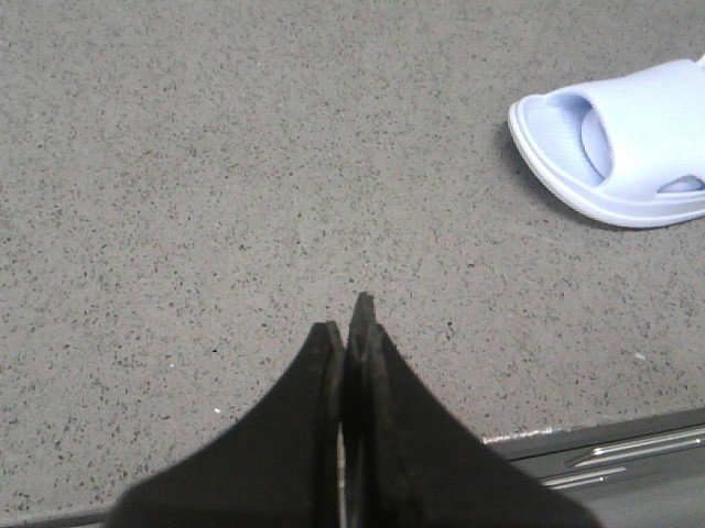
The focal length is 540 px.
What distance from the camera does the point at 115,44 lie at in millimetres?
410

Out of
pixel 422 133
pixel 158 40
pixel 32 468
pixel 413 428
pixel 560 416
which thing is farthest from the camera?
pixel 158 40

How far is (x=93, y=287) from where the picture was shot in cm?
30.1

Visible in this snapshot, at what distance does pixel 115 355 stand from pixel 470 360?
187mm

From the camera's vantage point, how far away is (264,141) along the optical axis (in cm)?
36.7

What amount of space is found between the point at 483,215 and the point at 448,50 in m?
0.160

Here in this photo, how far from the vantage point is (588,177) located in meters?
0.332

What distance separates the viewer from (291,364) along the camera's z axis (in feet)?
0.326

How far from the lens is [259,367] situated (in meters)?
0.282

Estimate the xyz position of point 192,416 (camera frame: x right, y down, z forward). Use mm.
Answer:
(-79, 87, 267)

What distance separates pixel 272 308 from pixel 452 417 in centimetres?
22.7

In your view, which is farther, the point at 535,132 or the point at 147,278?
the point at 535,132

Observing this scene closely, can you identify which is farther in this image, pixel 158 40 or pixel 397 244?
pixel 158 40

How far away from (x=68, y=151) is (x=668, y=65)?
15.36 inches

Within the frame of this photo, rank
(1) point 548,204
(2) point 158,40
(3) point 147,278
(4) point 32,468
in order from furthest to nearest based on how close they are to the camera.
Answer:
1. (2) point 158,40
2. (1) point 548,204
3. (3) point 147,278
4. (4) point 32,468

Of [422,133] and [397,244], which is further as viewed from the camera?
[422,133]

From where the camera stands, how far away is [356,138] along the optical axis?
37.3cm

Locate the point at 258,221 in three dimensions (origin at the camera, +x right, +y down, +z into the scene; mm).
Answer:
(-58, -11, 331)

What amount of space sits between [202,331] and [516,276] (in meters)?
0.182

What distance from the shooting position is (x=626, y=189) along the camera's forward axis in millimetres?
321

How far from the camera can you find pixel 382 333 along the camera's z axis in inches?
4.40

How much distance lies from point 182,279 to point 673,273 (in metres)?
0.291

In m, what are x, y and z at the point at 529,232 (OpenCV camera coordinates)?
(0.110, -0.004, 0.339)
